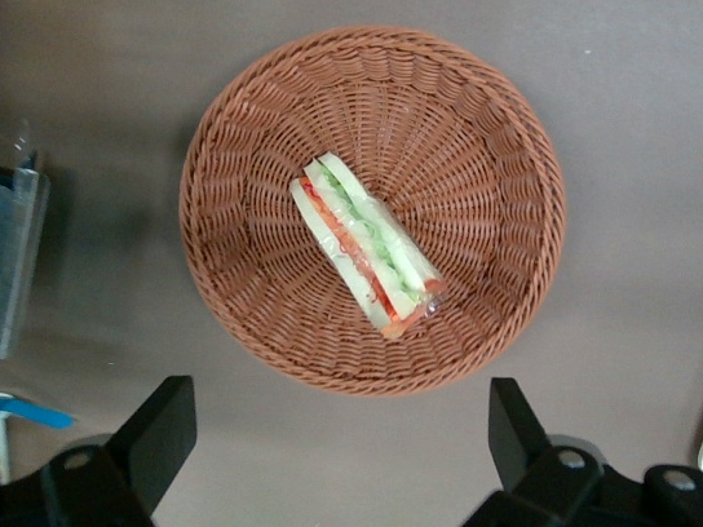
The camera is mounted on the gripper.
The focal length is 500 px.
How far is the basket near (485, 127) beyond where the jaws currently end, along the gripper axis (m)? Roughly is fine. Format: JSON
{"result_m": 0.24}

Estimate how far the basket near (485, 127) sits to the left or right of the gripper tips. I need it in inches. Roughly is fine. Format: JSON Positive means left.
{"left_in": -4}

